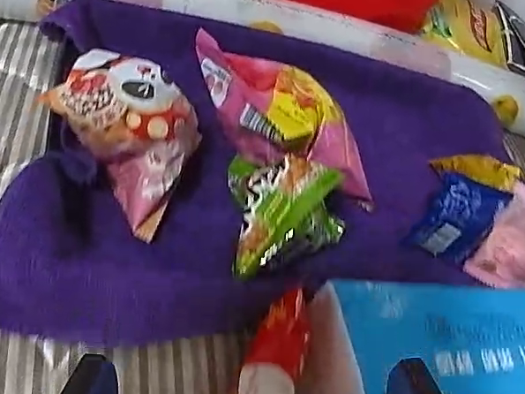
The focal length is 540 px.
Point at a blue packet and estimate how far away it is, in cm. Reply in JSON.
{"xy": [453, 210], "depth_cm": 31.2}
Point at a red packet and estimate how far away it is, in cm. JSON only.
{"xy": [276, 360], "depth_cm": 20.4}
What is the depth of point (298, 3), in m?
0.384
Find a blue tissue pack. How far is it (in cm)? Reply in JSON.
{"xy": [489, 369], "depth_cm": 22.4}
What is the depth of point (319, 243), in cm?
29.2
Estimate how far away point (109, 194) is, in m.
0.275
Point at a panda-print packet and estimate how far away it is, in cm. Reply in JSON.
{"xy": [123, 109], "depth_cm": 23.4}
